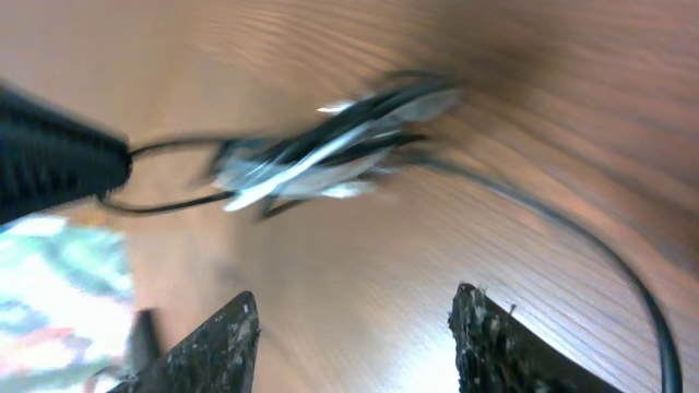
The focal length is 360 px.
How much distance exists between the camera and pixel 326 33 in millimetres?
346

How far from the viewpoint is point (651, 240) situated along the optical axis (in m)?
0.14

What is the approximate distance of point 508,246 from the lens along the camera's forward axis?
0.598 ft

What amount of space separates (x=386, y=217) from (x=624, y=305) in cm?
13.6

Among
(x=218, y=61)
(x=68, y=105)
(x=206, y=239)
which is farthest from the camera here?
(x=68, y=105)

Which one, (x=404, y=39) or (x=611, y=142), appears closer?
(x=611, y=142)

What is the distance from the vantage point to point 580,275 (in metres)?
0.16

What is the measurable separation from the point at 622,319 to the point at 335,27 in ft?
1.02

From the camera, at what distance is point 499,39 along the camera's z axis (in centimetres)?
21.0

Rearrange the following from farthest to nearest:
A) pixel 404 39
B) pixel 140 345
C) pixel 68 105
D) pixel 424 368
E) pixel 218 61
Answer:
pixel 68 105 > pixel 218 61 > pixel 140 345 > pixel 404 39 > pixel 424 368

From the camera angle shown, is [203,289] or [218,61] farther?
[218,61]

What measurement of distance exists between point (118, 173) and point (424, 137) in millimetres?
174

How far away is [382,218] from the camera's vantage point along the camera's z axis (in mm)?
247

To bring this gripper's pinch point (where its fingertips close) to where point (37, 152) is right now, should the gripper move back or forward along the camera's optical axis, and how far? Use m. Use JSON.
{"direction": "forward", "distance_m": 0.024}

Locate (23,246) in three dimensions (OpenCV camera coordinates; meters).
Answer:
(-0.669, 0.106, 0.727)

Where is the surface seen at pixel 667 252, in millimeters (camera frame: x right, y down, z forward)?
(127, 23, 138)

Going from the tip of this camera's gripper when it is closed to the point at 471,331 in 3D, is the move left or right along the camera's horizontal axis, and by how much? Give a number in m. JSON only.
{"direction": "right", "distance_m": 0.029}

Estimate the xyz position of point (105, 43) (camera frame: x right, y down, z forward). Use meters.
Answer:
(-0.444, -0.280, 0.646)

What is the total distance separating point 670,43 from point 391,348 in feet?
0.68

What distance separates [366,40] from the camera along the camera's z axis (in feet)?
0.98

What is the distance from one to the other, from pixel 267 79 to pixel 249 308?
0.37 metres

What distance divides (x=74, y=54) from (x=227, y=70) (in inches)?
13.66

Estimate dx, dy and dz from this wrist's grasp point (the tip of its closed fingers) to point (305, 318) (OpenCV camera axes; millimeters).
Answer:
(-33, 64, 189)

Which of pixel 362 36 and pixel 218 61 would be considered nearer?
pixel 362 36

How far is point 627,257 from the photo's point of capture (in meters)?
0.15

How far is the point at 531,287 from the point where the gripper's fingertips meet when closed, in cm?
11.8

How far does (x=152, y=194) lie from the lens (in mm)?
657
